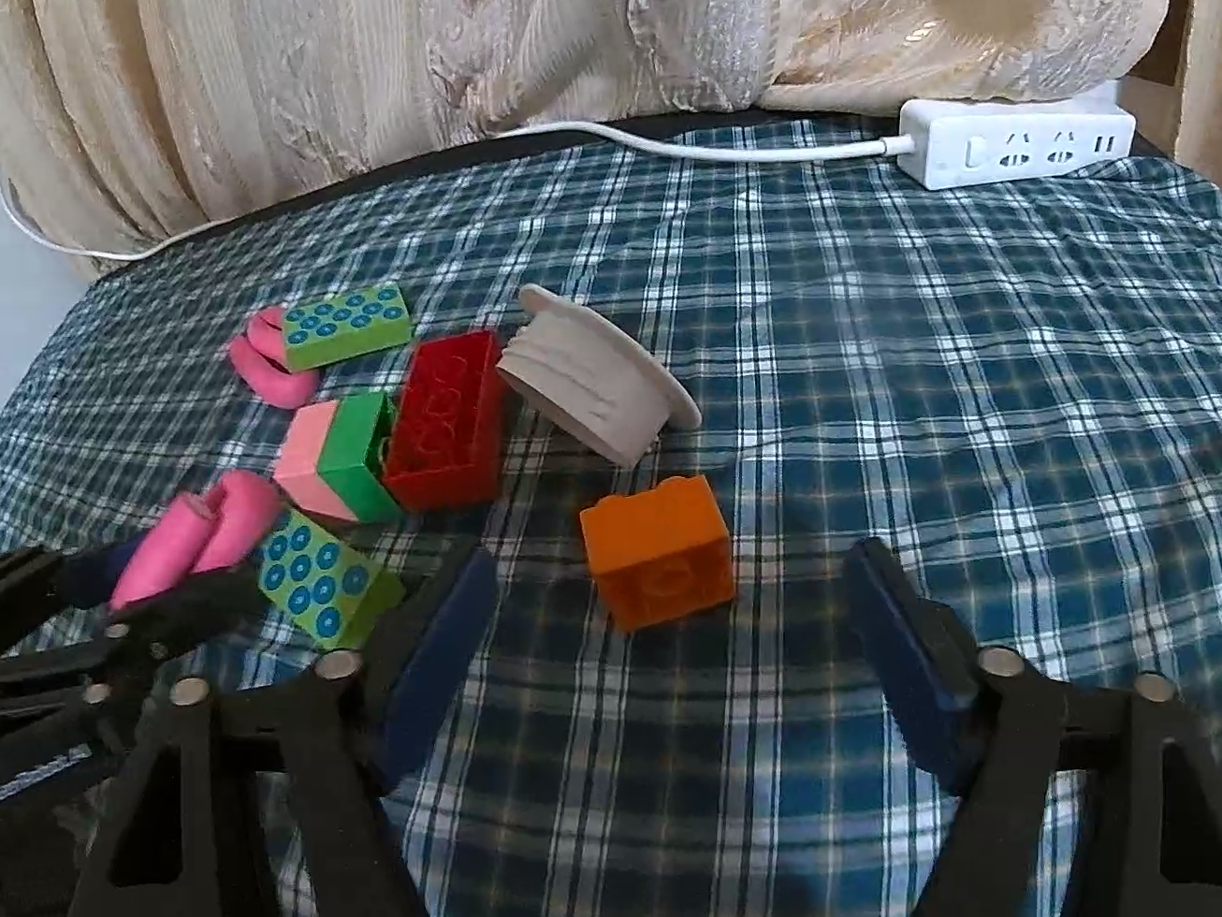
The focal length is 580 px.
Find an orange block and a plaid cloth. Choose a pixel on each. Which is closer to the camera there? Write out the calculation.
Orange block: at (657, 549), depth ≈ 12.4 cm
Plaid cloth: at (952, 390), depth ≈ 18.2 cm
Depths: 12.4 < 18.2
Answer: orange block
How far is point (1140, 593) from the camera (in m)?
0.12
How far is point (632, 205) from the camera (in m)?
0.29
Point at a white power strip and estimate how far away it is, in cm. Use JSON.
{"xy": [1017, 156], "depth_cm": 27.0}
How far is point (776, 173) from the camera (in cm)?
30.2
